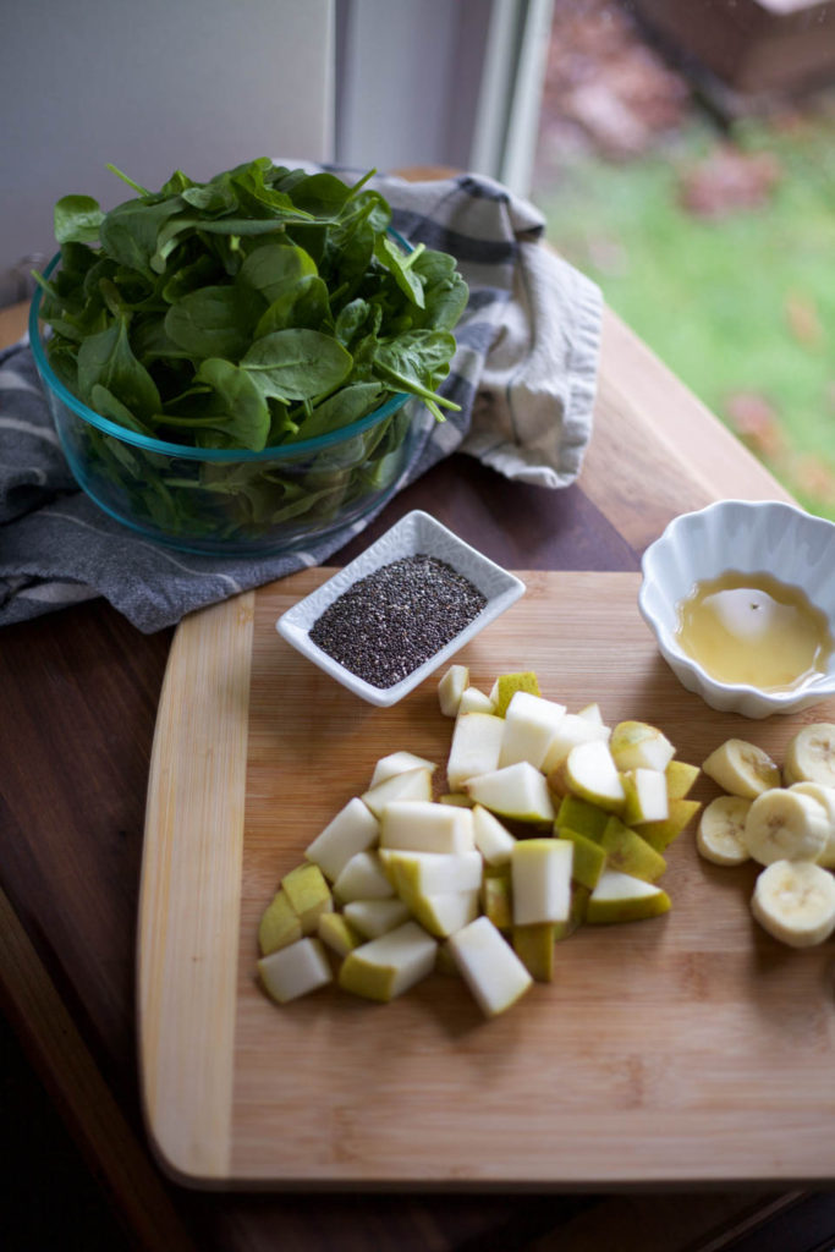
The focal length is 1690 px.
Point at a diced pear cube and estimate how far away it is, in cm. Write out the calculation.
Location: (488, 966)
Opposite edges: (466, 926), (510, 1006)
Apparent size = sqrt((510 - 466)^2 + (1006 - 926)^2) = 91 px
True size: about 3.5 cm
Distance = focal length * true size / apparent size = 1690 * 3.5 / 91 = 65.0 cm
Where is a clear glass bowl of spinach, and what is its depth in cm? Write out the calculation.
Location: (241, 355)
Opposite edges: (38, 366), (455, 344)
Apparent size = sqrt((455 - 38)^2 + (366 - 344)^2) = 418 px
True size: about 18.0 cm
Distance = focal length * true size / apparent size = 1690 * 18.0 / 418 = 72.8 cm
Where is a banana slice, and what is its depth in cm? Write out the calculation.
Location: (742, 769)
Opposite edges: (708, 758), (780, 781)
Apparent size = sqrt((780 - 708)^2 + (781 - 758)^2) = 76 px
True size: about 3.2 cm
Distance = focal length * true size / apparent size = 1690 * 3.2 / 76 = 71.2 cm
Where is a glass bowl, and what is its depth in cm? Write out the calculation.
Location: (231, 476)
Opposite edges: (66, 454), (394, 490)
Apparent size = sqrt((394 - 66)^2 + (490 - 454)^2) = 330 px
True size: about 14.6 cm
Distance = focal length * true size / apparent size = 1690 * 14.6 / 330 = 74.8 cm
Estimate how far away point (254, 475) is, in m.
0.726
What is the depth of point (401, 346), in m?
0.742
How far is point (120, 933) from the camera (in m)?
0.676
